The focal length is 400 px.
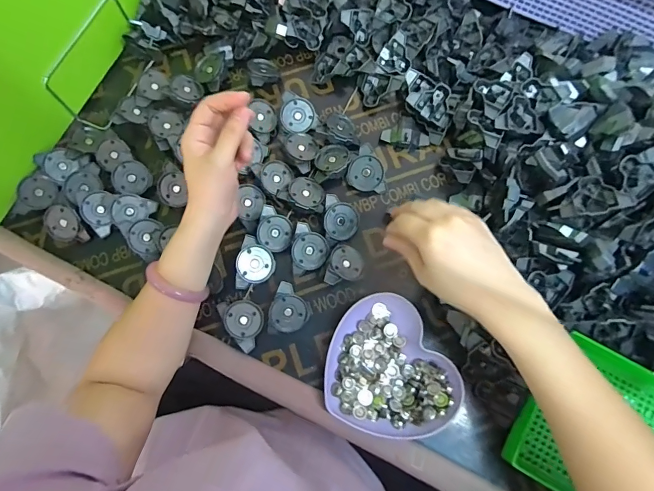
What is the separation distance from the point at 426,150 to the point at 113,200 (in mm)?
389

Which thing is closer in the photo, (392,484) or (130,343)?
(130,343)

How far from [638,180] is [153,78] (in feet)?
1.89

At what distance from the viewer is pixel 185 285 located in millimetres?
395

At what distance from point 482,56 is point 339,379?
424 mm

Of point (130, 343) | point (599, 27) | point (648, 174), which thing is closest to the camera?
point (130, 343)

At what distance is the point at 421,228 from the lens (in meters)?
0.34

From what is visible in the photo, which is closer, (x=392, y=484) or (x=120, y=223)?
(x=120, y=223)

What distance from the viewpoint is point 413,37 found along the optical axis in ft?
1.74

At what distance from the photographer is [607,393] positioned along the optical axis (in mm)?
316

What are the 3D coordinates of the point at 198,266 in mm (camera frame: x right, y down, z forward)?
(-128, 21, 392)

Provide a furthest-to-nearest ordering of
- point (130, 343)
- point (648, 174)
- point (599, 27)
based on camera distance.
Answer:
point (599, 27) → point (648, 174) → point (130, 343)

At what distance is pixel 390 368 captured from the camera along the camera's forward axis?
442 mm

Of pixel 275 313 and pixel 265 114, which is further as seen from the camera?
pixel 265 114

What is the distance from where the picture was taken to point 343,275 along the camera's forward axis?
17.94 inches

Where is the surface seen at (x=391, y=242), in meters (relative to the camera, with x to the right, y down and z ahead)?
(0.061, -0.003, 0.391)

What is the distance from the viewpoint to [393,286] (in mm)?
470

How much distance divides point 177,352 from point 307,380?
14.2 cm

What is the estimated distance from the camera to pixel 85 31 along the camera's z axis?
47.3cm

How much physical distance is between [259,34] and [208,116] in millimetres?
217

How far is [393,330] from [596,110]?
13.03 inches

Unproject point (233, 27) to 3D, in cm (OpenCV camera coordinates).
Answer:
(-12.4, -28.8, 52.6)

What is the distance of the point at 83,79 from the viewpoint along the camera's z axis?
0.50m
